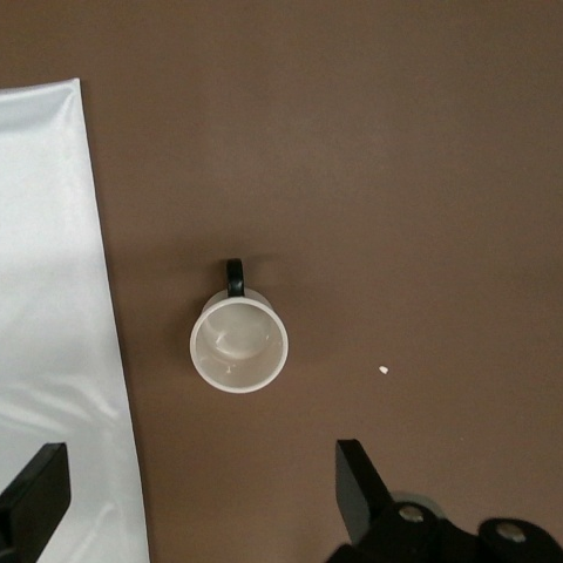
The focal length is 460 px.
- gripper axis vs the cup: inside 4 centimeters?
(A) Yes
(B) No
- (B) No
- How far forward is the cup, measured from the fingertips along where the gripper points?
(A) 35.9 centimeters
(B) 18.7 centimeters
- (A) 35.9 centimeters
